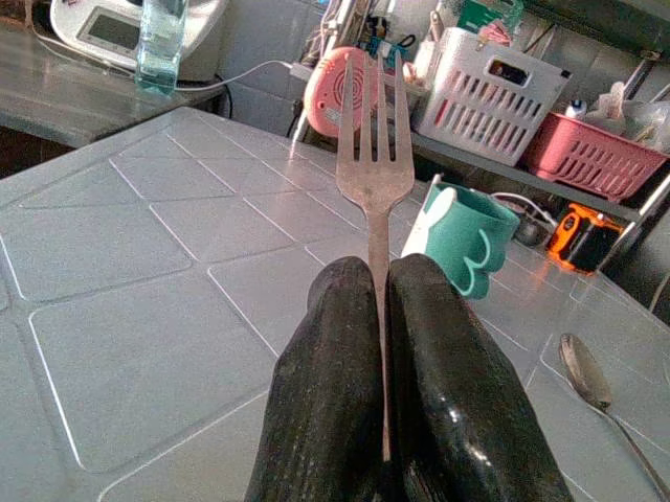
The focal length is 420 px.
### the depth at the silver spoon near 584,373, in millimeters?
Approx. 332 millimeters.

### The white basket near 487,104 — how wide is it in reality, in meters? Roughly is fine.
Approx. 0.22 meters.

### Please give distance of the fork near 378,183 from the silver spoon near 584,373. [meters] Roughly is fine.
Approx. 0.30 meters.

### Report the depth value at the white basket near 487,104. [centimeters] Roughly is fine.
Approx. 79 centimeters.

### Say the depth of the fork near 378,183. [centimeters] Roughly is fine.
Approx. 13 centimeters.

